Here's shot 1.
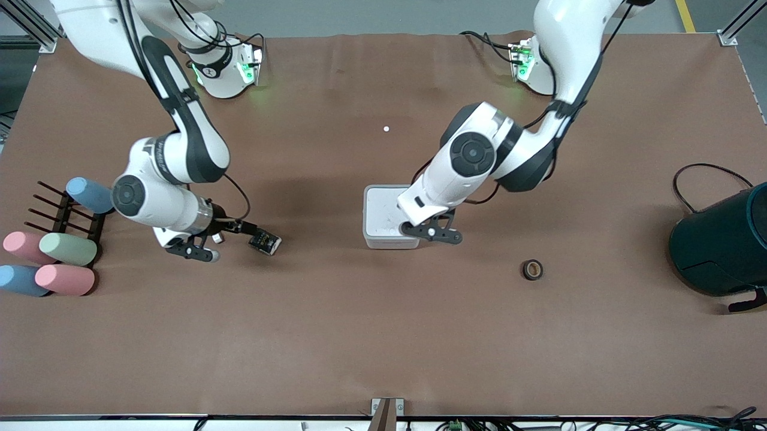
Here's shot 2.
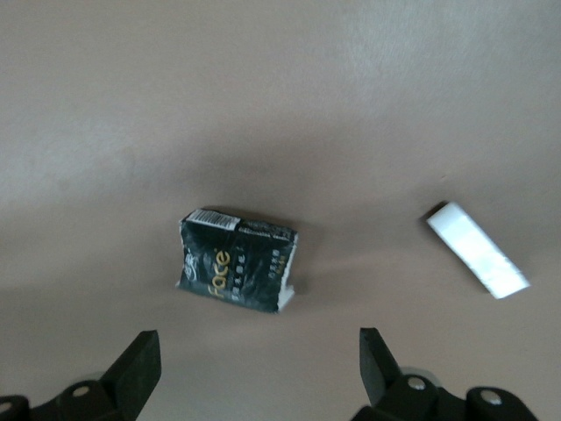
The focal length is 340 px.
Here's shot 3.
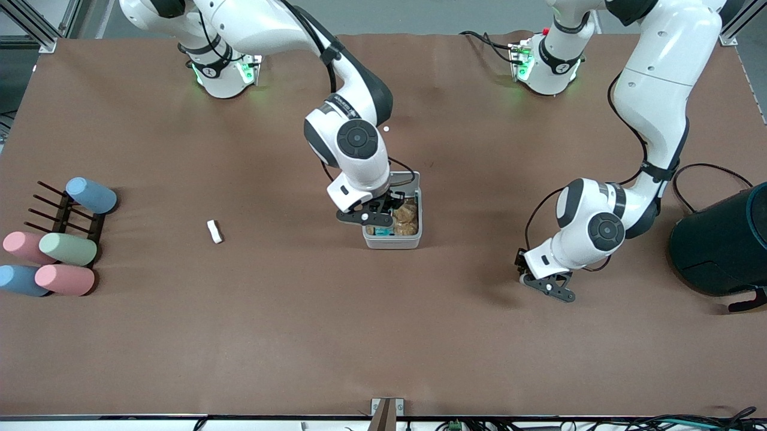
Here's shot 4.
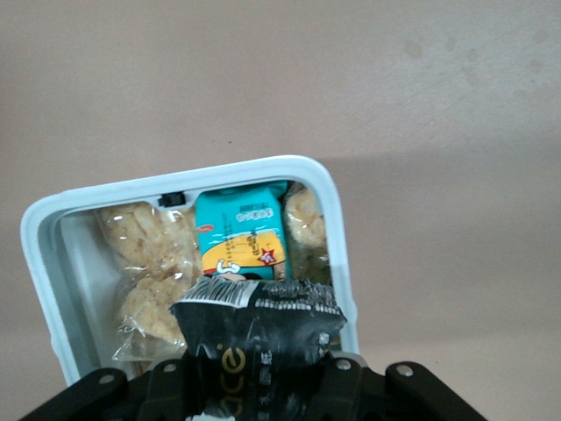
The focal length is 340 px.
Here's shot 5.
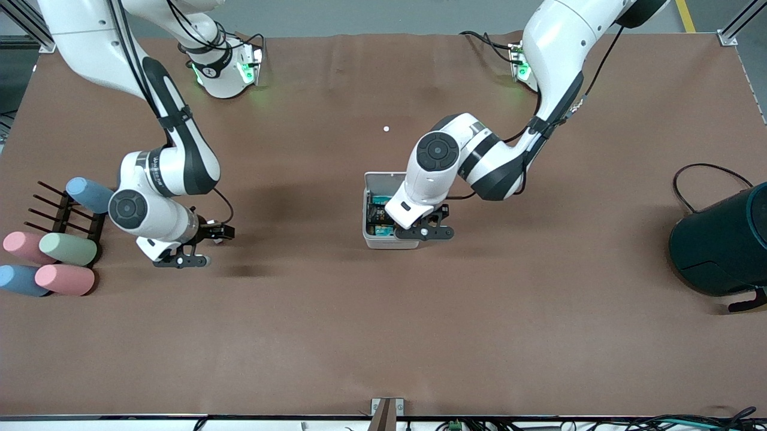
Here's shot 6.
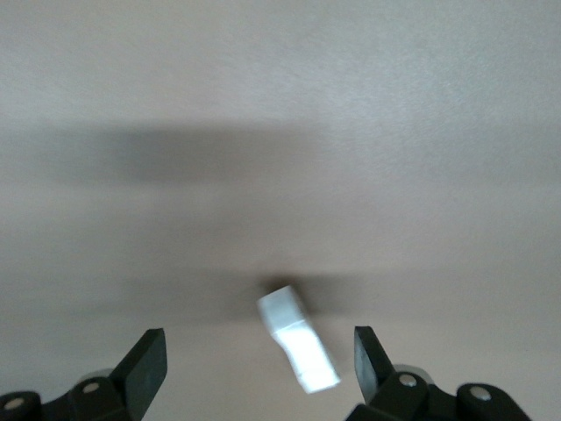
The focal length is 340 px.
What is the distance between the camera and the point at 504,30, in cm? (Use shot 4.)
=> 24.4 cm
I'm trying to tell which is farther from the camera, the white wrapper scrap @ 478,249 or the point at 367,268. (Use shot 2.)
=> the point at 367,268
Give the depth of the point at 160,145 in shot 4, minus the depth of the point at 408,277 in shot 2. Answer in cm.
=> 4.4 cm
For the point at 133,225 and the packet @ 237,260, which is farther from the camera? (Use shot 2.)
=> the point at 133,225
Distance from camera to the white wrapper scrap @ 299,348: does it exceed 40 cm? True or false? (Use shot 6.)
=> false
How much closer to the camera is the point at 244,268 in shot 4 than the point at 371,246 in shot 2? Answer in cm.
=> 4.3 cm
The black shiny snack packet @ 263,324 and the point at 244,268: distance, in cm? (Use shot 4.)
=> 7.0 cm
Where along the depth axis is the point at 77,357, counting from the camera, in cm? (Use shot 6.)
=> 21.8 cm
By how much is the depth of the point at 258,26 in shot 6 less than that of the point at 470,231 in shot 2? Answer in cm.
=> 2.8 cm
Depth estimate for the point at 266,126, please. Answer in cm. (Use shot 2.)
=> 21.1 cm
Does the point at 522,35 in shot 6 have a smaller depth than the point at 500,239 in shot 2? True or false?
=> true
